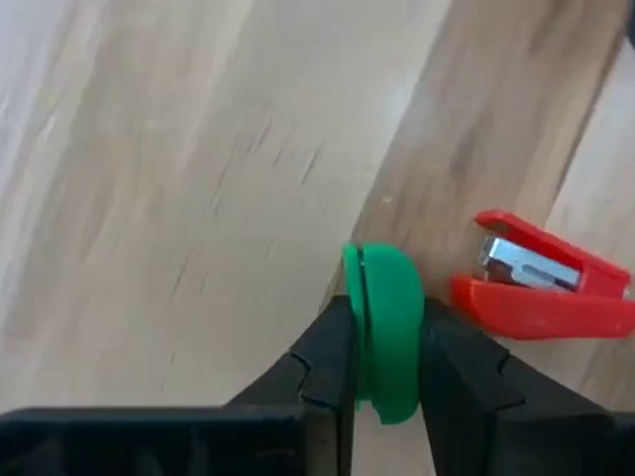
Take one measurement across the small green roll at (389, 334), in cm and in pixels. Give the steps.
Physical size ≈ 3.8 cm
Edge pixels: (379, 242), (399, 423)
Size in pixels = √((399 − 379)² + (423 − 242)²) = 182 px
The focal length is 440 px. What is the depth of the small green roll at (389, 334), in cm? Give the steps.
Depth = focal length × physical size ÷ size in pixels = 440 × 3.8 ÷ 182 = 9.2 cm
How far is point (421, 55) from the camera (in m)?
0.11
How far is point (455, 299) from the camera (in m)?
0.10
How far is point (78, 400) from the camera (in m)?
0.11
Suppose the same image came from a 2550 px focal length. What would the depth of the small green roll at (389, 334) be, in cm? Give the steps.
Depth = focal length × physical size ÷ size in pixels = 2550 × 3.8 ÷ 182 = 53.2 cm
